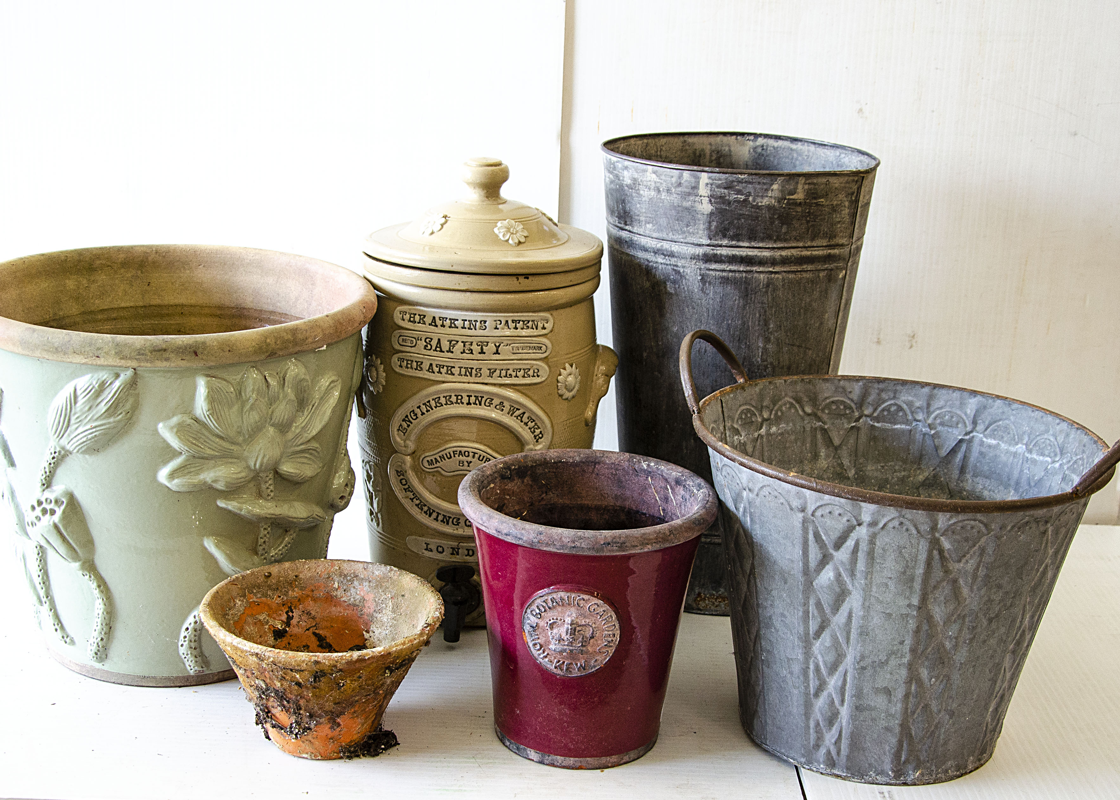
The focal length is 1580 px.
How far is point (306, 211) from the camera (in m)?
1.659
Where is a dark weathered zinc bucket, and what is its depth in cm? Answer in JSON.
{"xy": [727, 278], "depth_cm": 137.1}
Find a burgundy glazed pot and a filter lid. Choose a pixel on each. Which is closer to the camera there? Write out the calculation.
Burgundy glazed pot: pixel (582, 595), depth ~ 118.2 cm
Filter lid: pixel (485, 233), depth ~ 135.9 cm
Compare the depths: 118.2 < 135.9
Closer: burgundy glazed pot
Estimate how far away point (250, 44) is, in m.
1.596
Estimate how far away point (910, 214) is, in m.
1.610
